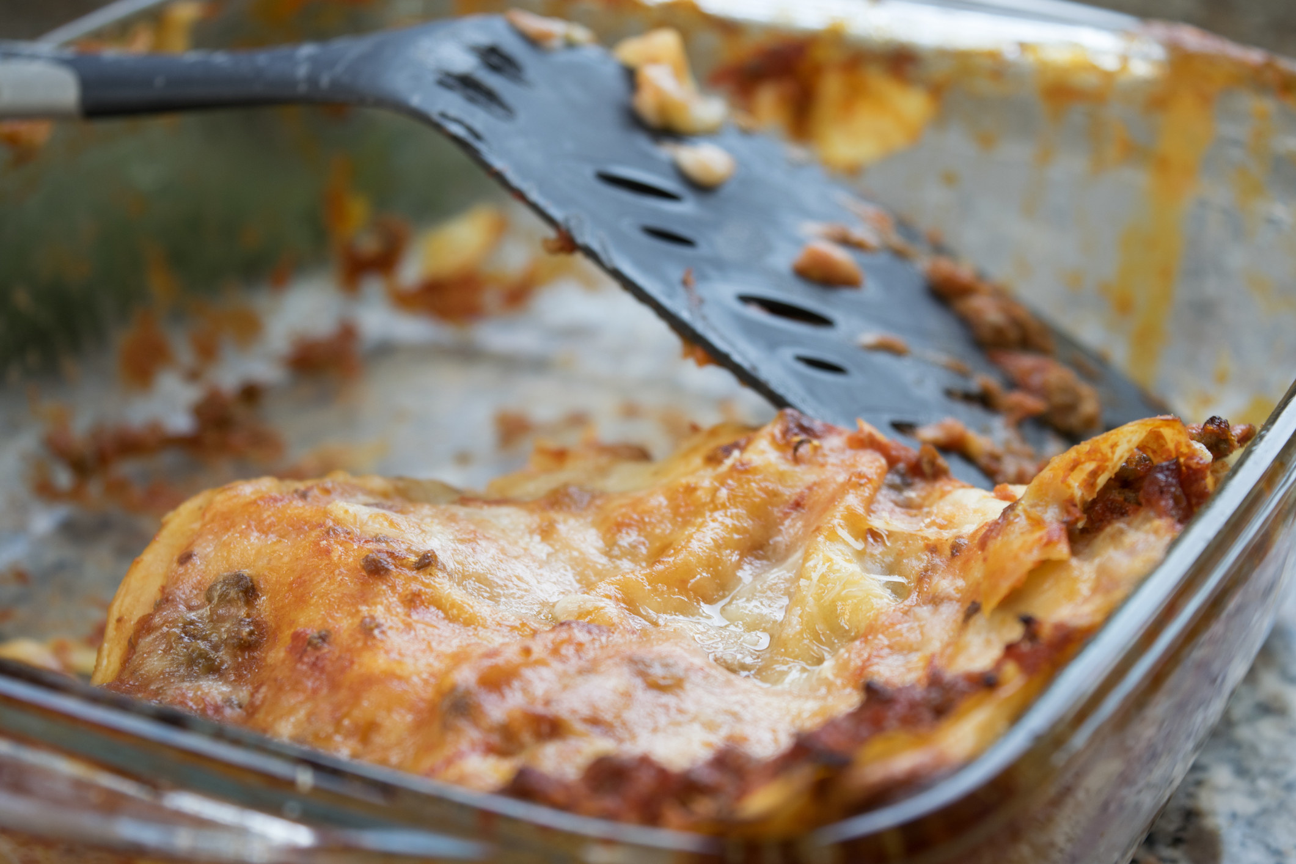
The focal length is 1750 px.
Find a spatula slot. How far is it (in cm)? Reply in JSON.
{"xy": [637, 186], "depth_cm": 28.7}
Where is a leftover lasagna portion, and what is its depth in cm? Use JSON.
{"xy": [655, 613], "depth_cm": 22.3}
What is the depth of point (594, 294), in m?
0.389
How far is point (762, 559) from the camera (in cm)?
23.1
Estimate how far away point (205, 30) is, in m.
0.364
